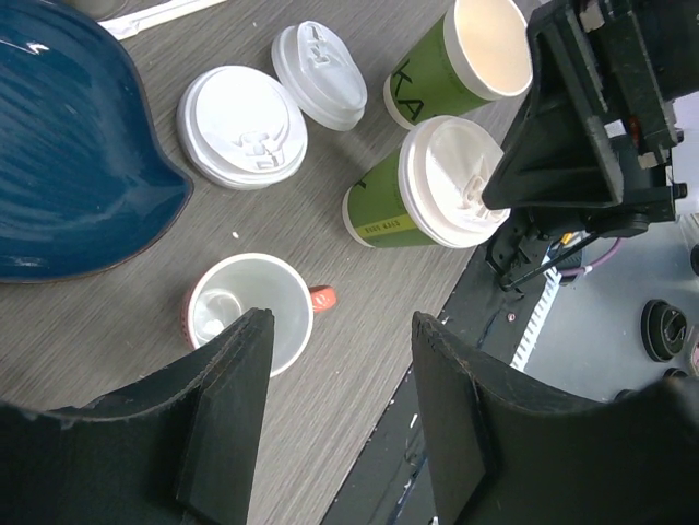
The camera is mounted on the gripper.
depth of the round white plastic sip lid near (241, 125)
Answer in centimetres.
around 29.7 cm
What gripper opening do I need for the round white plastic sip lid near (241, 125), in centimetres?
around 8.6 cm
